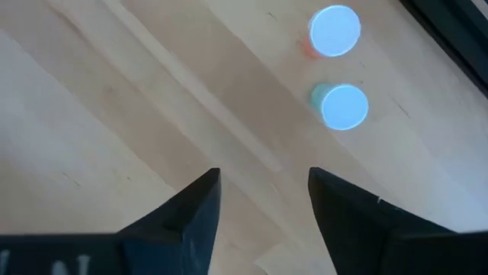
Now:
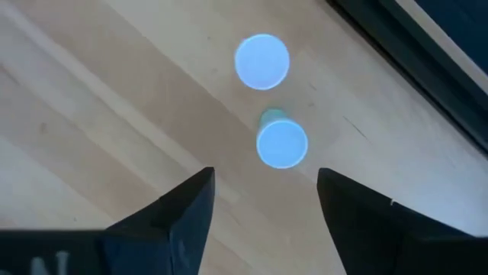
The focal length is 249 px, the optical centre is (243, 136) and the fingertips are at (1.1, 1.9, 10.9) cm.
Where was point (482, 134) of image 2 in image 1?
out of view
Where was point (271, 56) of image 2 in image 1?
[344, 25]
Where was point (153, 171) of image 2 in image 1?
[206, 138]
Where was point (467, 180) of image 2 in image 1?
out of view
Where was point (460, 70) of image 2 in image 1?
out of view
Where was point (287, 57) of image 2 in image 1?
[359, 29]
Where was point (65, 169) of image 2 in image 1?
[127, 132]
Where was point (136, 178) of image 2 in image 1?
[190, 145]
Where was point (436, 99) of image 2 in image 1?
out of view
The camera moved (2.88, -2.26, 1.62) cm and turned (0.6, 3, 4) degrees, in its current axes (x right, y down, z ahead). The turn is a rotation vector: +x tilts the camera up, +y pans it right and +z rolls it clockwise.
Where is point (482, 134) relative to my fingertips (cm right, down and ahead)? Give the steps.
In image 1: out of view, so can't triangulate
Depth ≈ 16.1 cm
Right of the camera ≈ 15.7 cm
Down from the camera ≈ -0.1 cm
Offset = (right, down, depth) - fingertips = (15.7, -0.1, 16.1) - (1.1, 1.9, 10.9) = (14.6, -2.0, 5.2) cm
Between the fingers? no
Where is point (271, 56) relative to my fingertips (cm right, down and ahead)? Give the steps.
In image 1: (344, 25)
Lens distortion: small
Without the rotation = (344, 25) rotated by (-0.6, -3, -4) degrees = (321, 24)
Parallax in x = 321 - 271 = 50 px
Pixels from centre = 321 - 243 = 78 px
Depth = (focal length × move right - pixels from centre × move ahead) / parallax = (249 × 2.88 - 78 × 1.62) / 50 = (717.12 - 126.36) / 50 = 590.76 / 50 = 11.8 cm
Right of the camera = (x - centre x) × depth / focal length = (271 - 243) × 11.8 / 249 = 1.3 cm
Down from the camera = (y - centre y) × depth / focal length = (56 - 136) × 11.8 / 249 = -3.8 cm
Offset = (right, down, depth) - fingertips = (1.3, -3.8, 11.8) - (1.1, 1.9, 10.9) = (0.2, -5.7, 0.9) cm
Between the fingers? no
